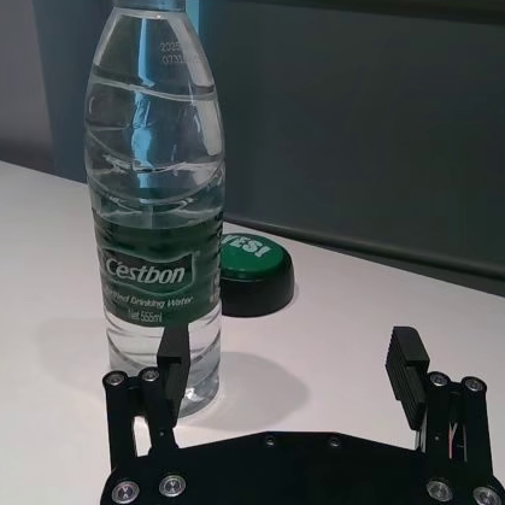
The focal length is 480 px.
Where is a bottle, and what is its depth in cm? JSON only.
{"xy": [152, 118], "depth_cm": 16.8}
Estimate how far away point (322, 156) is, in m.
0.709
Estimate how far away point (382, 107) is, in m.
0.645
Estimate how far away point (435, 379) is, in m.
0.143
